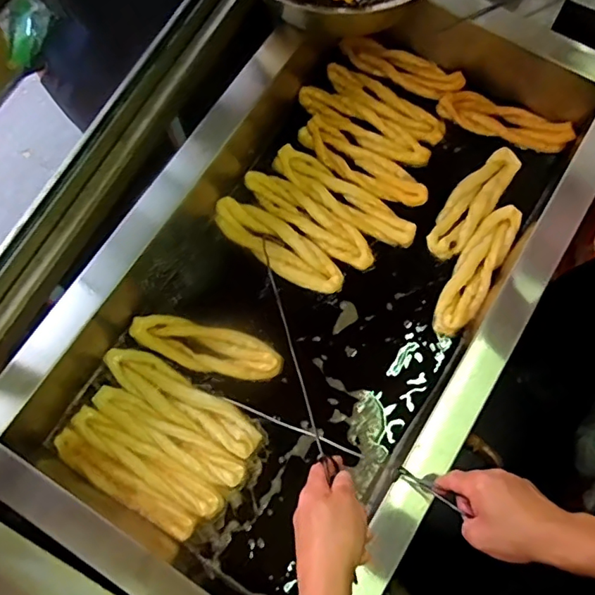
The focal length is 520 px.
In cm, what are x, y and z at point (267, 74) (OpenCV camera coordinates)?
(-5.4, -39.9, 95.2)

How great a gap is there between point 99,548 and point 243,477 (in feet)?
0.71

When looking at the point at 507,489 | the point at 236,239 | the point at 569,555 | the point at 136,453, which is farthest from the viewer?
the point at 236,239

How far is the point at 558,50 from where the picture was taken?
0.83 metres

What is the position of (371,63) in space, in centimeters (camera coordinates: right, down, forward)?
(13.4, -42.3, 95.8)

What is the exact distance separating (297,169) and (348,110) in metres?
0.15

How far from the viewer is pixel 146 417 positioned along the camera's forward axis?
2.568 ft

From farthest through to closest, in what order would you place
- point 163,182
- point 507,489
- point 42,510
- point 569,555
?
point 163,182, point 42,510, point 507,489, point 569,555

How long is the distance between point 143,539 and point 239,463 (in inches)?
6.58

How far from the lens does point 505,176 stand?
0.88 m

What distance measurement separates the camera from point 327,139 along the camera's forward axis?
91.4 centimetres

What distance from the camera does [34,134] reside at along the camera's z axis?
2104 mm

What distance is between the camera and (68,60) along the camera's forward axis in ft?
3.45

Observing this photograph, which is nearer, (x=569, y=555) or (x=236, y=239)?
(x=569, y=555)

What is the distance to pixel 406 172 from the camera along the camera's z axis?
2.902 ft

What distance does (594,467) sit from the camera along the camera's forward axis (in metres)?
1.21

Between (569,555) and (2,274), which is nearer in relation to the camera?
(569,555)

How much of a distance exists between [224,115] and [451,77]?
0.44m

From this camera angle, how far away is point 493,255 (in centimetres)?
83.7

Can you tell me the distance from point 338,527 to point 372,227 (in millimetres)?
528

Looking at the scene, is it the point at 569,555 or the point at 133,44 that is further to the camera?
the point at 133,44

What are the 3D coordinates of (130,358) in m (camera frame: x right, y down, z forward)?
(-0.259, 0.095, 0.807)

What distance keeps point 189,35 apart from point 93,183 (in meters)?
0.30
